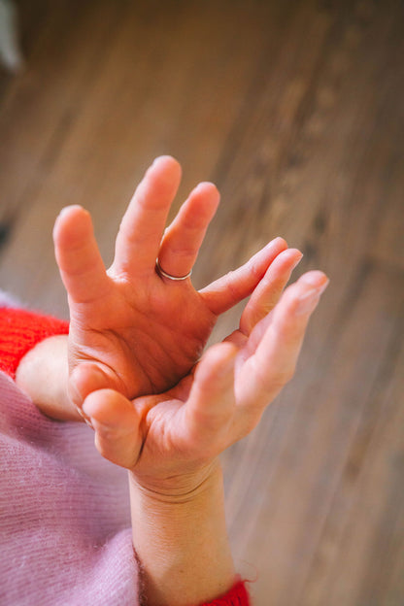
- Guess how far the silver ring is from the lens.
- around 46 centimeters
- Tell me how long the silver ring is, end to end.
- around 2 centimeters
